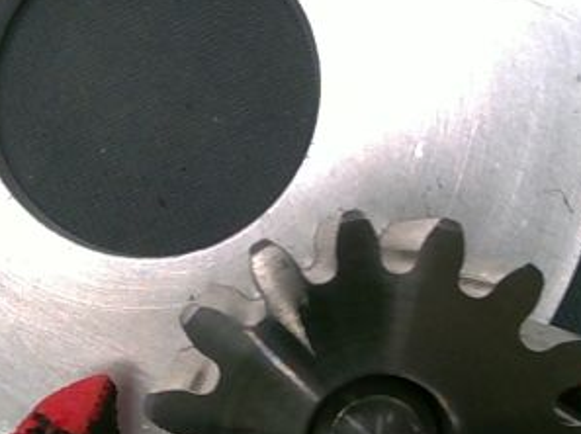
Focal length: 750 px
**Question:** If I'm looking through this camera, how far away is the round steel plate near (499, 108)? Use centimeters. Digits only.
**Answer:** 11.3

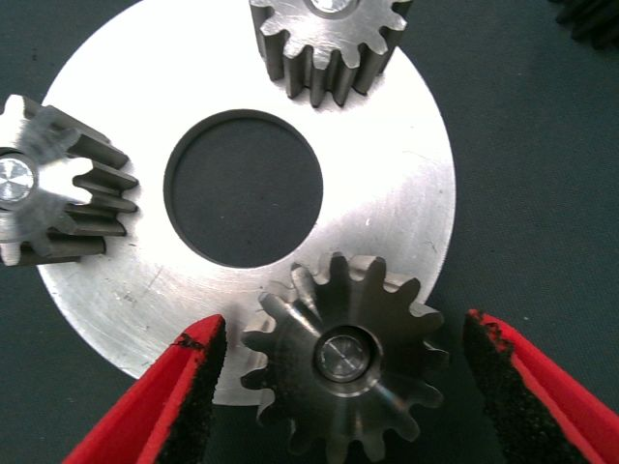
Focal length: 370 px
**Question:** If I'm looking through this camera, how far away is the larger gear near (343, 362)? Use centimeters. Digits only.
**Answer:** 8.8

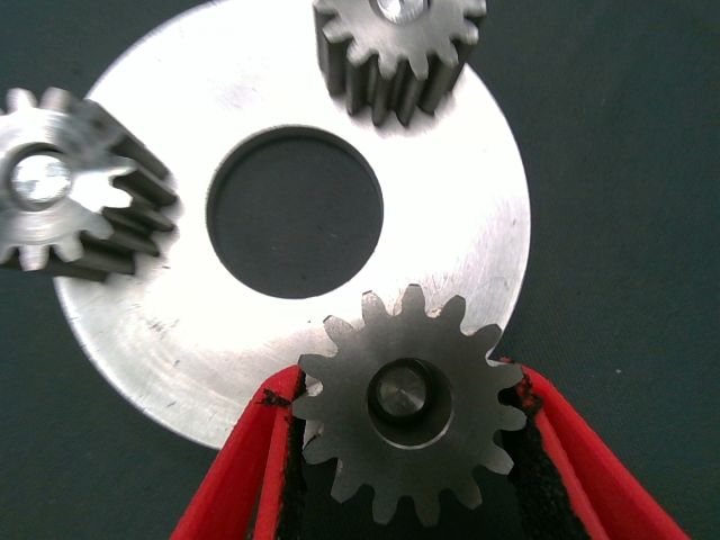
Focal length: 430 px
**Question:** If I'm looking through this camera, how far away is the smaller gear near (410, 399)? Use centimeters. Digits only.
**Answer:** 8.6

